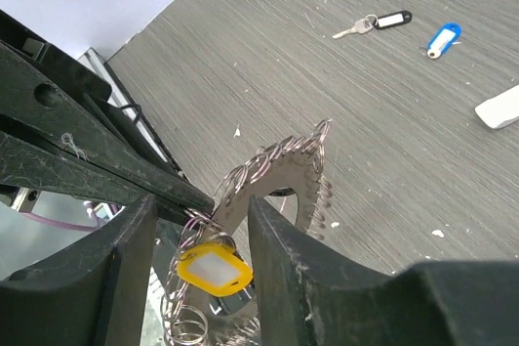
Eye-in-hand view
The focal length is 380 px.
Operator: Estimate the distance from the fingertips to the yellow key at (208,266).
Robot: roughly 36 millimeters
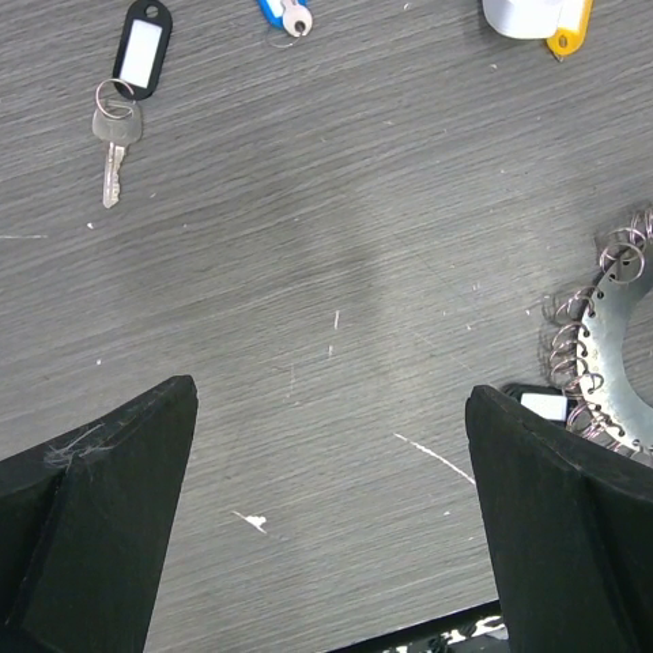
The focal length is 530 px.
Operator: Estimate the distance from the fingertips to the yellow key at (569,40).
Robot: roughly 235 millimeters
